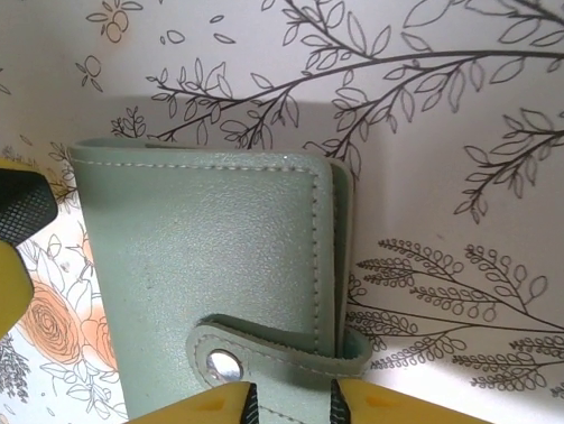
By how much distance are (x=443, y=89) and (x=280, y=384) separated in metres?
0.072

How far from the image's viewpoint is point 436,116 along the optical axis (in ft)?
0.278

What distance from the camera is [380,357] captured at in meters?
0.107

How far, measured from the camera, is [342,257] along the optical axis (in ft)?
0.319

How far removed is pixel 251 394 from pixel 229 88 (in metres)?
0.068

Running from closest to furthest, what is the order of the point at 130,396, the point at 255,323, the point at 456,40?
the point at 456,40, the point at 255,323, the point at 130,396

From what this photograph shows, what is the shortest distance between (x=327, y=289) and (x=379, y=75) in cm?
4.5

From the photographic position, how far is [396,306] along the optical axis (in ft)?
0.330

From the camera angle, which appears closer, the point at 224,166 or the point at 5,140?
the point at 224,166

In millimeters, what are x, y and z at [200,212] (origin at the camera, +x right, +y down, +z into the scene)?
(-18, 0, 97)

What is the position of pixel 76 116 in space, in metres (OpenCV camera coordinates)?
(-0.061, -0.028, 0.132)

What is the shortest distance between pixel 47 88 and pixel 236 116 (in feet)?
0.223

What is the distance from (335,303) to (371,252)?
0.046 feet

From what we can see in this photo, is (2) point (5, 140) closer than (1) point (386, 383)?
No

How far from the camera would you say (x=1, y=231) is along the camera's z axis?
0.438ft

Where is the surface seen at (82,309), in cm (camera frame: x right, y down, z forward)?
(-7.4, 3.6, 16.2)

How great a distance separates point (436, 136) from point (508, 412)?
64 millimetres

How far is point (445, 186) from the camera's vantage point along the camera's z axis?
0.088 metres

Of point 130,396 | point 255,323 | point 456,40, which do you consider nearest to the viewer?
point 456,40

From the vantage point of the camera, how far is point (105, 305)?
12.5cm

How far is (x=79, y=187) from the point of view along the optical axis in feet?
0.375

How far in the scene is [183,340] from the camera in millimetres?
112

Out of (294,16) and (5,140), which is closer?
(294,16)
